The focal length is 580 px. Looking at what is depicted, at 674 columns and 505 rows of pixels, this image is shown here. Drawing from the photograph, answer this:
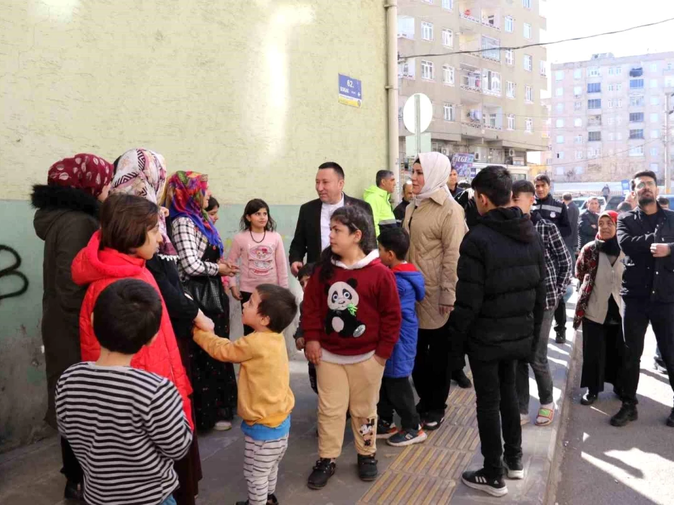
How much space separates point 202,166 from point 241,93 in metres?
1.02

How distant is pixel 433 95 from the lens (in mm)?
36615

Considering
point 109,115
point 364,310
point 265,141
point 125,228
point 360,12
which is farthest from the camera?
point 360,12

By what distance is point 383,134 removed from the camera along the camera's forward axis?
8929mm

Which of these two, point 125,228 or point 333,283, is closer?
point 125,228

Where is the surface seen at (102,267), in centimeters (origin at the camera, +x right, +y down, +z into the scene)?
(-101, 6, 249)

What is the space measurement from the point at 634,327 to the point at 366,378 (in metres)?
2.68

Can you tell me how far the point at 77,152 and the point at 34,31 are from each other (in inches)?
34.4

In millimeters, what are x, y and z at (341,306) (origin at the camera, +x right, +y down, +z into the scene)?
(27, 326, 3469)

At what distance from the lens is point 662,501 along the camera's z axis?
3.64 meters

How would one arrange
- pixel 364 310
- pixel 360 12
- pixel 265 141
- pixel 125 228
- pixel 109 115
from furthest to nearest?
pixel 360 12, pixel 265 141, pixel 109 115, pixel 364 310, pixel 125 228

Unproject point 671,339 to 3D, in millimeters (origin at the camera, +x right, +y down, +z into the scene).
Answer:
(2776, 720, 4765)

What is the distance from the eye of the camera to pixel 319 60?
733 centimetres

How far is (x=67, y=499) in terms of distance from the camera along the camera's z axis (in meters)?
3.36

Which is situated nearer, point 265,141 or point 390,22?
point 265,141

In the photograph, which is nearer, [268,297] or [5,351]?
[268,297]

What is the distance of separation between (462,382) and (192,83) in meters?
3.89

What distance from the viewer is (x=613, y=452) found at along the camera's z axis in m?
4.39

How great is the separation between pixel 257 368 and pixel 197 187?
1.63 m

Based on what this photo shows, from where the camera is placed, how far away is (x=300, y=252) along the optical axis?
5.02 m

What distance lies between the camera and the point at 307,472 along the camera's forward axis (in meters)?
3.74

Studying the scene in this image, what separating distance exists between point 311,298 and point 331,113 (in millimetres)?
4535

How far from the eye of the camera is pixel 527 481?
11.9 feet
